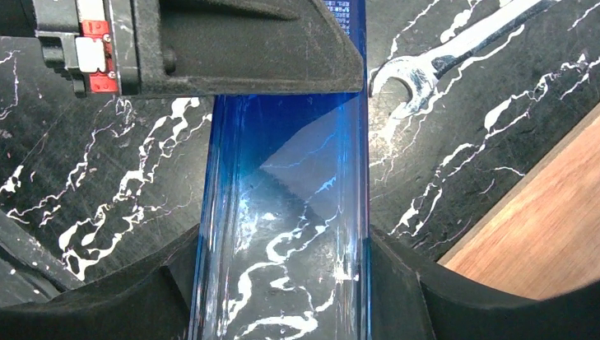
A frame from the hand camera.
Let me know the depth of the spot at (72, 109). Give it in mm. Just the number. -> 283
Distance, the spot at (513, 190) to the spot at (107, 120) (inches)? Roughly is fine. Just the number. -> 13
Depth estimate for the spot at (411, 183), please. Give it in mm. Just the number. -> 284
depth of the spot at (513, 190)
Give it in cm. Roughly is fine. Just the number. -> 28
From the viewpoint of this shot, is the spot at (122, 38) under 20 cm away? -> yes
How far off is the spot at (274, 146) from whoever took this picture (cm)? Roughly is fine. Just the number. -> 13
